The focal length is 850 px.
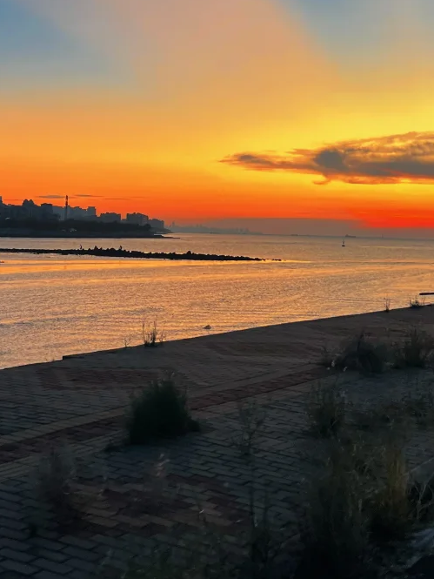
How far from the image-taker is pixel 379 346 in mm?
13949

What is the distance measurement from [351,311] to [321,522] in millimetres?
28628

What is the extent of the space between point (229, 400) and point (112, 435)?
244cm

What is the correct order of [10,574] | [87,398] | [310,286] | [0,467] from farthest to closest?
[310,286]
[87,398]
[0,467]
[10,574]

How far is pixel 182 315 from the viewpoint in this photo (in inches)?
1270

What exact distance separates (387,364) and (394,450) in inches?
283

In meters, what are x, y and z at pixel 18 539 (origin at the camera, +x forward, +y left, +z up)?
(5.46, 1.27, -1.59)

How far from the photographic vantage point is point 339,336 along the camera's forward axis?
59.6 feet

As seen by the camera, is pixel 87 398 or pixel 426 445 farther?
pixel 87 398

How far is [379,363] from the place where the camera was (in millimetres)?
13007

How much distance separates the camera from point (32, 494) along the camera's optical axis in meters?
6.41

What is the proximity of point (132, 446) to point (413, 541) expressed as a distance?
309 cm

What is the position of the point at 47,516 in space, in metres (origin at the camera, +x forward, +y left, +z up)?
(5.87, 1.16, -1.55)

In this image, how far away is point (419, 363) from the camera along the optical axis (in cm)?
1375

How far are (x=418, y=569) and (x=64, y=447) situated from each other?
352 centimetres

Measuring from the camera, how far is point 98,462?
7.39 meters

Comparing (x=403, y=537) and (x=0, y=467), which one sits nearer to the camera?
(x=403, y=537)

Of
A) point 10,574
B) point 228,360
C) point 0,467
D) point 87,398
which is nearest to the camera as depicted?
point 10,574

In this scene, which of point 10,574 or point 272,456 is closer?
point 10,574

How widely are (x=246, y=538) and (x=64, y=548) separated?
3.78ft

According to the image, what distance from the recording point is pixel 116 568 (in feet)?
16.6

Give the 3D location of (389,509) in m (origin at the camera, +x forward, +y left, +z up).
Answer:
(5.98, -1.18, -1.51)

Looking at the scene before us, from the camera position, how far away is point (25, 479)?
6814 mm
